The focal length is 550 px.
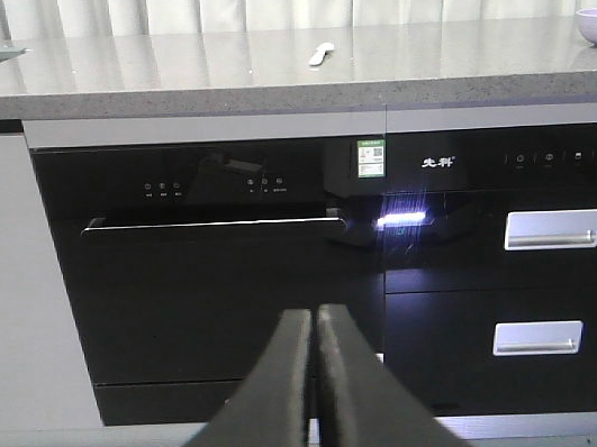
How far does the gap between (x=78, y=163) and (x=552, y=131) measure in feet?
2.52

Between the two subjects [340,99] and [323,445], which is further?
[340,99]

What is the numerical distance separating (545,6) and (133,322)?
3.998 feet

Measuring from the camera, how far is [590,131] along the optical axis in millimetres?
885

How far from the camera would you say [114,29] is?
1.45 m

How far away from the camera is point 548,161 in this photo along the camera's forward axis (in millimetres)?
910

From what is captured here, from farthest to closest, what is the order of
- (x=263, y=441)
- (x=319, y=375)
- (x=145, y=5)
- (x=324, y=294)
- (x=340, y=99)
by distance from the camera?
(x=145, y=5) > (x=324, y=294) > (x=340, y=99) > (x=319, y=375) > (x=263, y=441)

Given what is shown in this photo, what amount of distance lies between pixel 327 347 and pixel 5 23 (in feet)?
5.48

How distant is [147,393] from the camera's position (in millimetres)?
1149

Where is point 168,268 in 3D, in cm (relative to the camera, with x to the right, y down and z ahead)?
(-23.3, 8.1, 101.0)

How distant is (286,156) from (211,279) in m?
0.27

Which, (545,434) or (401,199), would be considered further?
(545,434)

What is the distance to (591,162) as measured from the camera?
0.91m

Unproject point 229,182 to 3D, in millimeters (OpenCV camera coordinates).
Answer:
(-116, -69, 940)

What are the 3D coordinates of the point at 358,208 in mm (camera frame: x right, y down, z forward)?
(102, -26, 956)

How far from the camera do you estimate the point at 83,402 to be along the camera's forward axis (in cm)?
116.0

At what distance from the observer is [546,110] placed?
34.21 inches

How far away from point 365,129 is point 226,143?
227mm

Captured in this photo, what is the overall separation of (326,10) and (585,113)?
747 millimetres

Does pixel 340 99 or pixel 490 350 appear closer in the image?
pixel 340 99

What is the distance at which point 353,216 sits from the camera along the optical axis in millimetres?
963

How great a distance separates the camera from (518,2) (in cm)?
138.0

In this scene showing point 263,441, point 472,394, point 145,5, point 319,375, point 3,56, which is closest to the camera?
point 263,441
